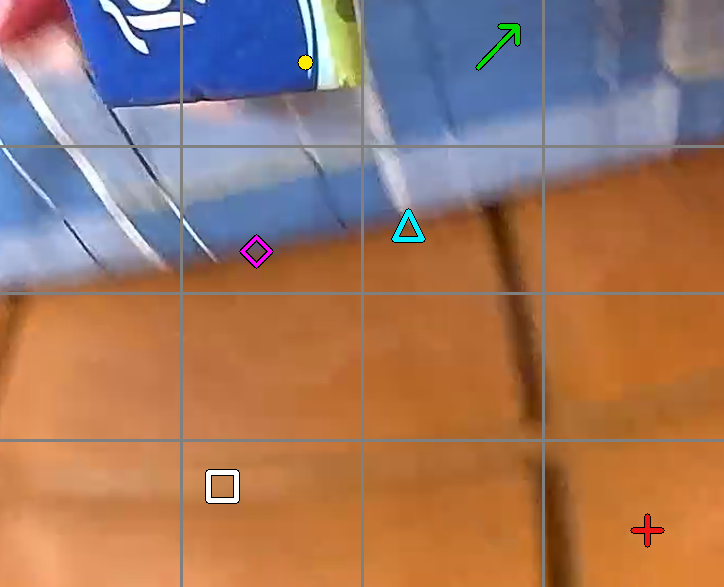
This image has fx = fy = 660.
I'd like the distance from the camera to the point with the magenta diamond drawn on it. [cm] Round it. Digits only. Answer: 45
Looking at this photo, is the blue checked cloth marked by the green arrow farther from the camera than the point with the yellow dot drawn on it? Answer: yes
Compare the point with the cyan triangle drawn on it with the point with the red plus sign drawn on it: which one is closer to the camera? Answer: point with the red plus sign drawn on it
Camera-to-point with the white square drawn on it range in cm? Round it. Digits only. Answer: 38
